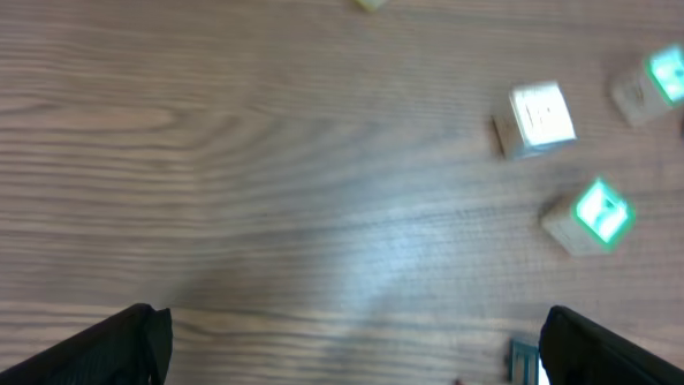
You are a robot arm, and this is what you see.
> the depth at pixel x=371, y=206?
23.4 cm
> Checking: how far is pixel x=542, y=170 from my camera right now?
24.5 cm
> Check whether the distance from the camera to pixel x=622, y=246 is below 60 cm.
yes
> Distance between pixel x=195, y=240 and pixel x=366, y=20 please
18.8 cm
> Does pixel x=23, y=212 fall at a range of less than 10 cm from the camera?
no
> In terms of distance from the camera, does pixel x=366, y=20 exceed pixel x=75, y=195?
yes
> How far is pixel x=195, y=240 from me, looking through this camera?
22.4 cm
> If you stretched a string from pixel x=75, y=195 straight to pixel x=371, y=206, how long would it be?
18.1 cm
